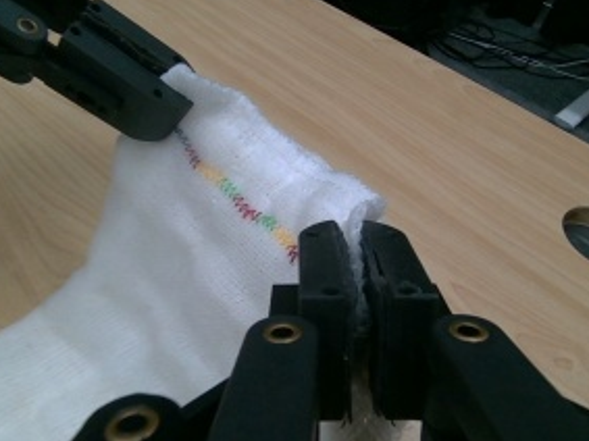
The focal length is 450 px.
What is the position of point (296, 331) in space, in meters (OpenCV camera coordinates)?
(0.000, 0.017, 0.069)

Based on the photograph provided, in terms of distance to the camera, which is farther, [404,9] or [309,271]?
[404,9]

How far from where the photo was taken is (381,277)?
0.268 feet

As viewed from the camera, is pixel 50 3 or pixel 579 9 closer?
pixel 50 3

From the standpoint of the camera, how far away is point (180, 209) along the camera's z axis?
154mm

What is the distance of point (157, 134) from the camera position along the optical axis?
0.151 meters

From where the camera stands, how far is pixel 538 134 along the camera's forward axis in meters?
0.326

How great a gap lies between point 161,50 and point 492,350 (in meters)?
0.134

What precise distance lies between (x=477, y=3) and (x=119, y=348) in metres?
2.177

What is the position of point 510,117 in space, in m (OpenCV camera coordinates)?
(0.165, -0.078, 0.337)

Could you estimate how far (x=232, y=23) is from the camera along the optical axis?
386mm

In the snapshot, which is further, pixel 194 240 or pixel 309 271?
pixel 194 240

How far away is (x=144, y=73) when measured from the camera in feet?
0.465

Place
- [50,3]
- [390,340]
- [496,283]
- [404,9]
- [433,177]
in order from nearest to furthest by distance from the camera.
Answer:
[390,340]
[50,3]
[496,283]
[433,177]
[404,9]

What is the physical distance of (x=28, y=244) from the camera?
9.01 inches

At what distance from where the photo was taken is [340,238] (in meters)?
0.096

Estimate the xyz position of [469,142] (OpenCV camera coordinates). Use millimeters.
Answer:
(123, -55, 313)

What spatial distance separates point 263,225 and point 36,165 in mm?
200

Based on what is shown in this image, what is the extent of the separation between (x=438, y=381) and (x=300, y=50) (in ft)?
1.122

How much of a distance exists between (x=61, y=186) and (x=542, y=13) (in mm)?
2108

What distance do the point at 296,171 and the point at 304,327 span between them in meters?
0.062

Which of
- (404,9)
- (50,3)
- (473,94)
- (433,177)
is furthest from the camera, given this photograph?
(404,9)

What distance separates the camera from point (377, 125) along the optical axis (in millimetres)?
315
